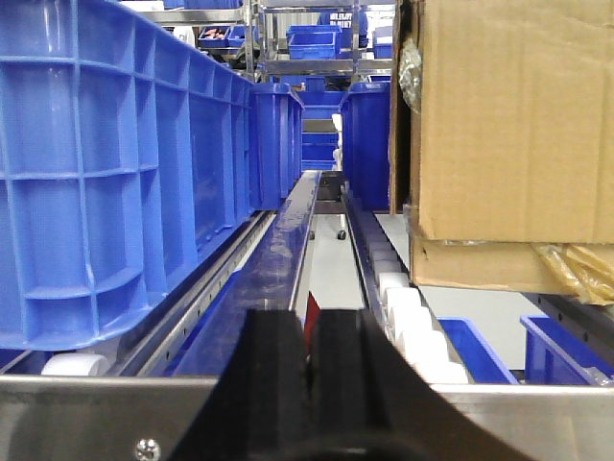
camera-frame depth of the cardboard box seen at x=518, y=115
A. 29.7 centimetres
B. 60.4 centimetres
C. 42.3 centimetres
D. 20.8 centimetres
A
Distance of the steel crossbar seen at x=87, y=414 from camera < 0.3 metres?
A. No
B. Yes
B
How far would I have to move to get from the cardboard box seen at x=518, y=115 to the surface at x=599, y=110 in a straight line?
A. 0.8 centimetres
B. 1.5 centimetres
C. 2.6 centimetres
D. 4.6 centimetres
D
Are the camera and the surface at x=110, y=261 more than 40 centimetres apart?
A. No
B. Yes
A
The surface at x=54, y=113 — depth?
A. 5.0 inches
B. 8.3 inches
B
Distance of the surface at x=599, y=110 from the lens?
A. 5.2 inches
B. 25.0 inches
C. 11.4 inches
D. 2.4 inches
C
